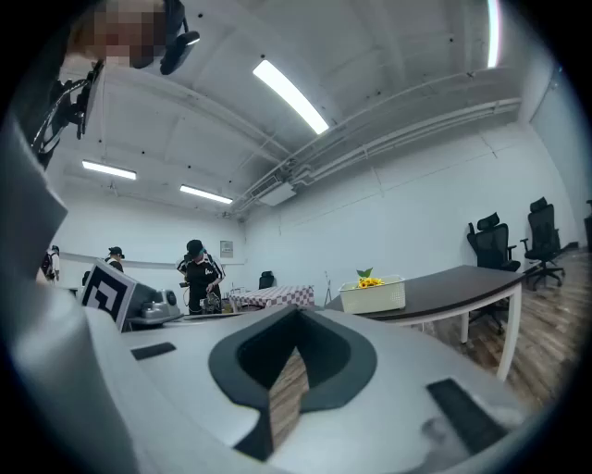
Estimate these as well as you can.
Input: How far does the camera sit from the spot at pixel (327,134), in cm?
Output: 247.5 cm
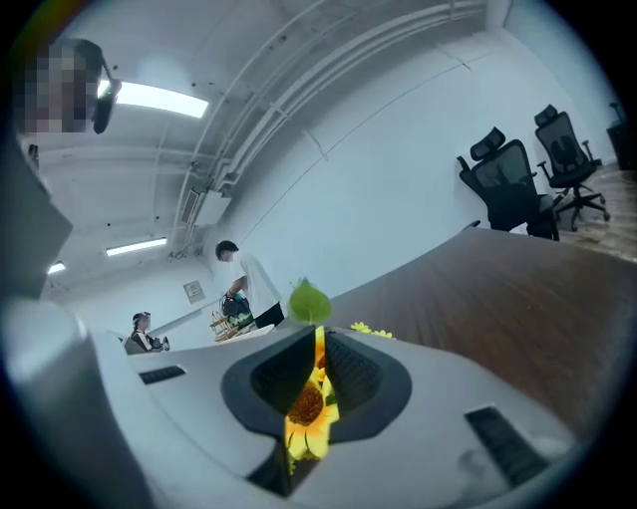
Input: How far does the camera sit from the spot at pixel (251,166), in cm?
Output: 233.6 cm
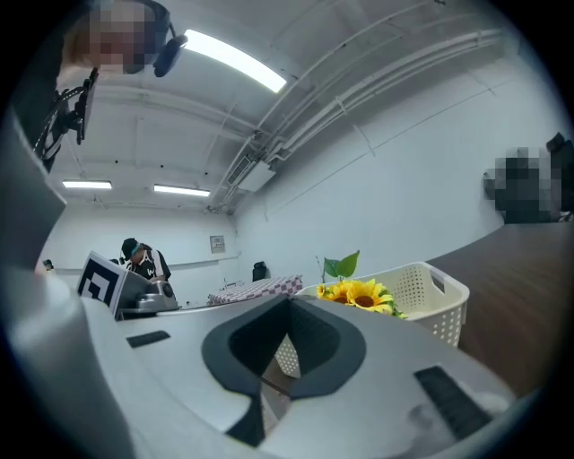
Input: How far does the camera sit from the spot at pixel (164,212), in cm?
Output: 300.4 cm
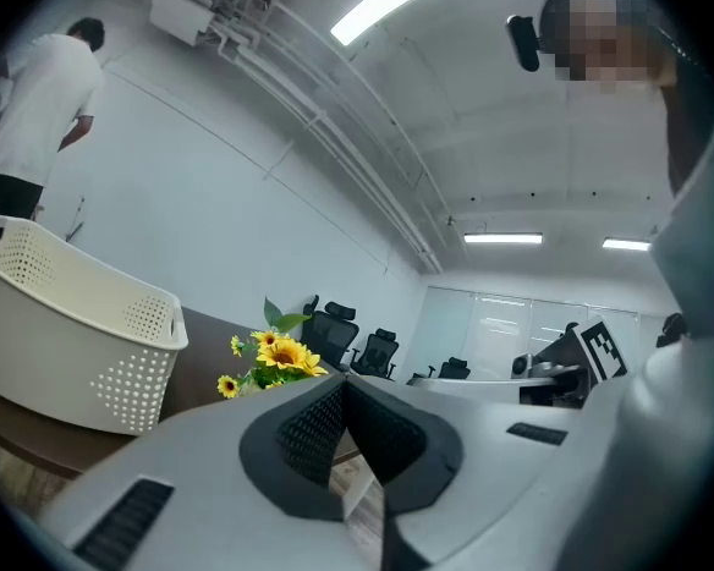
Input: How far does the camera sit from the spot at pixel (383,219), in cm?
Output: 315.8 cm
